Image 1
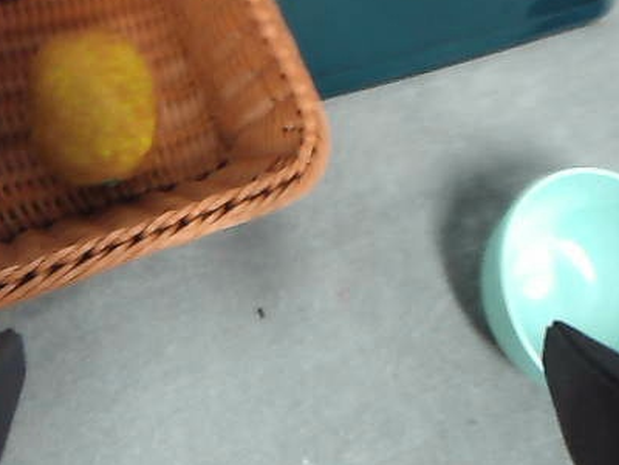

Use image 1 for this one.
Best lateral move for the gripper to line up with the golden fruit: left.
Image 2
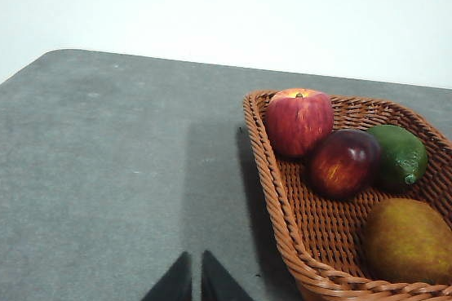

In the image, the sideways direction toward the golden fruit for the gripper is right.
